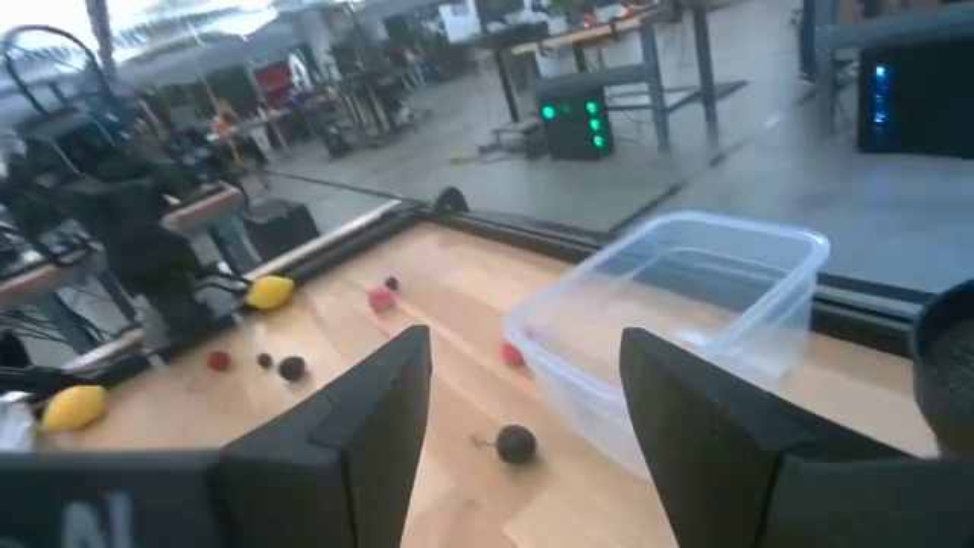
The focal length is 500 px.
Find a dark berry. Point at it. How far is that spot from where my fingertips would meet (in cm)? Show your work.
Where the fingertips would meet: pixel (534, 356), depth ~ 10.9 cm
Dark berry: pixel (518, 443), depth ~ 30.8 cm
Forward = object depth - fingertip depth = 30.8 - 10.9 = 19.9 cm
Right of the fingertips ~ 0.9 cm
Down from the fingertips ~ 8.8 cm
Total distance = sqrt(forward**2 + right**2 + down**2) = sqrt(19.9**2 + 0.9**2 + 8.8**2) = 21.8 cm
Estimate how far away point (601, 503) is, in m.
0.270
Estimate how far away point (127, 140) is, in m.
0.500
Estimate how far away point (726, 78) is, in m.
3.037
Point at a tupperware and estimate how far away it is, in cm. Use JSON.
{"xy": [687, 318], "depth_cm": 38.1}
